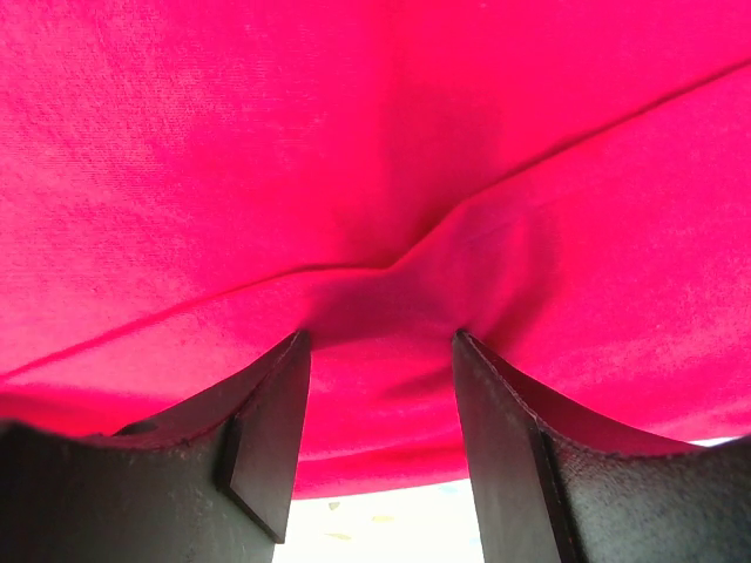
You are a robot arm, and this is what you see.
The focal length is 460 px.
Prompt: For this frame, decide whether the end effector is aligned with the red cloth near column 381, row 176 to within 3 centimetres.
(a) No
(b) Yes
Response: (a) No

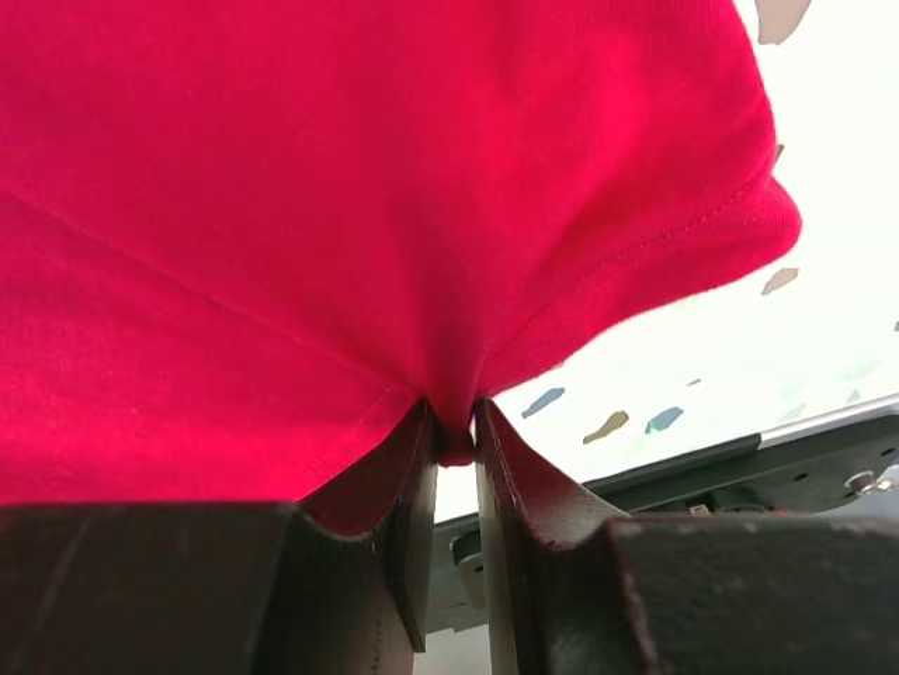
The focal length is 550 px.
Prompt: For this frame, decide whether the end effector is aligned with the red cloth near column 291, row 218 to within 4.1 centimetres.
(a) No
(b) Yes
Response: (a) No

